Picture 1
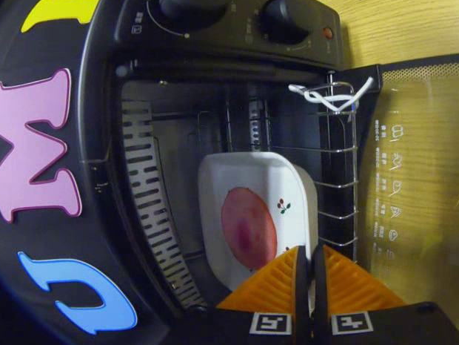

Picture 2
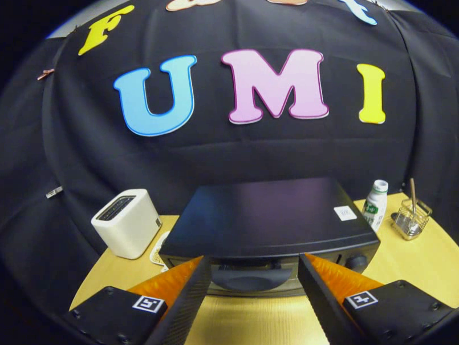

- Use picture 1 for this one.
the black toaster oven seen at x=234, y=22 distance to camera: 114 millimeters
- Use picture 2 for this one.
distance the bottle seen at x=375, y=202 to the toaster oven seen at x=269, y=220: 272 millimeters
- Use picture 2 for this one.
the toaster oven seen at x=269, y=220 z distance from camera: 270 millimeters
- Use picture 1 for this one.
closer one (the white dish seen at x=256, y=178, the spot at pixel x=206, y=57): the spot at pixel x=206, y=57
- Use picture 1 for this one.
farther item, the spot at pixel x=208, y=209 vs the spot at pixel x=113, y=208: the spot at pixel x=208, y=209
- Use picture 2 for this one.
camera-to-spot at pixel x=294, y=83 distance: 589 millimeters
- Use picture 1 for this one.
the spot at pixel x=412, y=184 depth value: 149 millimeters
